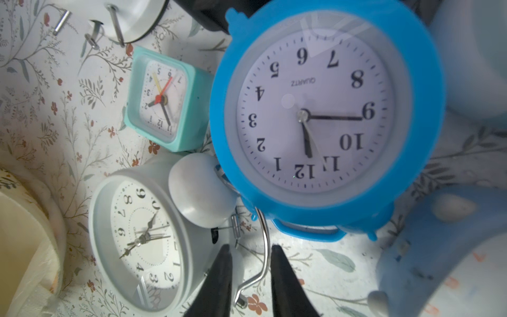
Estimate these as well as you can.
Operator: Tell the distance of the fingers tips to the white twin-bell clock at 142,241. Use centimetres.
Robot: roughly 9.6 centimetres
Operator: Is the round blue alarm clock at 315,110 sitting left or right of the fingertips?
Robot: right
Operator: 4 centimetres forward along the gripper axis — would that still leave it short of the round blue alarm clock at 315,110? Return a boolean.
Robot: false
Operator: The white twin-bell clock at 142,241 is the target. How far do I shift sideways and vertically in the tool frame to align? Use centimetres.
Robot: left by 8.6 centimetres and down by 2.9 centimetres
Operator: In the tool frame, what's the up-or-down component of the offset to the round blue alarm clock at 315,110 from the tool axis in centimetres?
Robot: up by 6.8 centimetres
